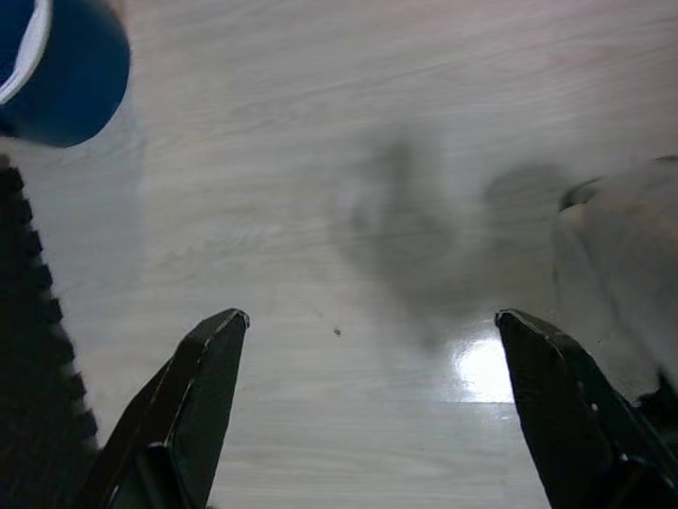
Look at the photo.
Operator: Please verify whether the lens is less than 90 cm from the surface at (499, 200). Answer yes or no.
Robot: yes
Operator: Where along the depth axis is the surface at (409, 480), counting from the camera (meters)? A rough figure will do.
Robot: I'd say 0.49 m.
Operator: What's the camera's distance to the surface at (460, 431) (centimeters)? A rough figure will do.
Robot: I'd say 47 cm.
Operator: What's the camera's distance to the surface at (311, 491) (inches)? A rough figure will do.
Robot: Roughly 21 in from the viewpoint.
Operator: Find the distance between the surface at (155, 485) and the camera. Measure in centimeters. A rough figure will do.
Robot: Maybe 7 cm.
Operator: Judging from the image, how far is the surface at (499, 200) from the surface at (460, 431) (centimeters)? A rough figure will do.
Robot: approx 25 cm
